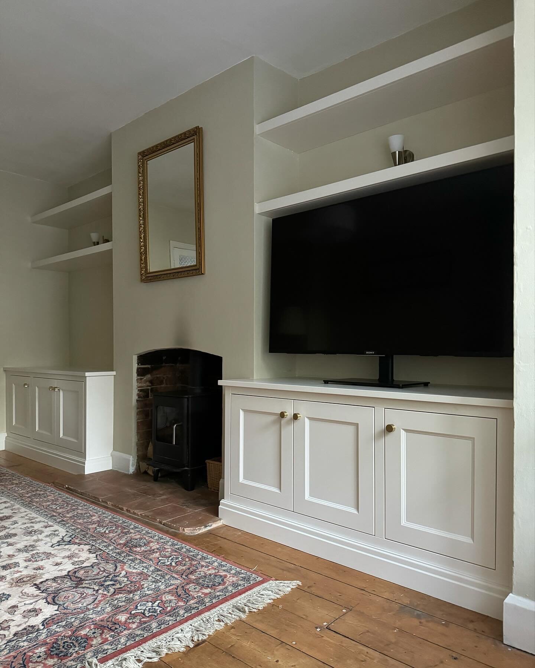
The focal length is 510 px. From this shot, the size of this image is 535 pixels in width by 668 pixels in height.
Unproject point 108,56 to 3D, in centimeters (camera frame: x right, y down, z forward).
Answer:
(-97, -168, 309)

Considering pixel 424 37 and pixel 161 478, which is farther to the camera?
pixel 161 478

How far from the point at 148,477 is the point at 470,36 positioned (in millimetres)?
3480

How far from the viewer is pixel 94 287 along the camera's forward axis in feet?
17.4

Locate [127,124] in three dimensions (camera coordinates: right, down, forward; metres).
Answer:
(-1.11, -1.66, 4.05)

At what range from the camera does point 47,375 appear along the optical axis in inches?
175

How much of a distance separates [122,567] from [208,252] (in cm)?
194

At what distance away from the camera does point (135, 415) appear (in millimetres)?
4035

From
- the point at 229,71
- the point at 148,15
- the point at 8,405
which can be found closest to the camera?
the point at 148,15

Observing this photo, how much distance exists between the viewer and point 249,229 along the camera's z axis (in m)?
3.11

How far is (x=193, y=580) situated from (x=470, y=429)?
129cm

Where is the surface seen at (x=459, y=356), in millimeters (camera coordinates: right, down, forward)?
(901, 107, 2391)

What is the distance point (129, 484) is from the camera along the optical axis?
3668 mm

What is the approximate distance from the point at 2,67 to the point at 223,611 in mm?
3360

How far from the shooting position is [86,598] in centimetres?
201

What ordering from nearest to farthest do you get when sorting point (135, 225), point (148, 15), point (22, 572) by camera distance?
point (22, 572), point (148, 15), point (135, 225)

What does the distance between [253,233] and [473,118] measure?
4.35 feet

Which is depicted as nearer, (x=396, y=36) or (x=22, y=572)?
(x=22, y=572)

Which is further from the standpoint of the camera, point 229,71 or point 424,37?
point 229,71

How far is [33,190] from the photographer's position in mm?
5332

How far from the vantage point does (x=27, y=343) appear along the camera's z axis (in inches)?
208

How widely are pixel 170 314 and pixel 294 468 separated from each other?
1623 mm

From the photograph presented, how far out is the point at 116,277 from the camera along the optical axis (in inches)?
166
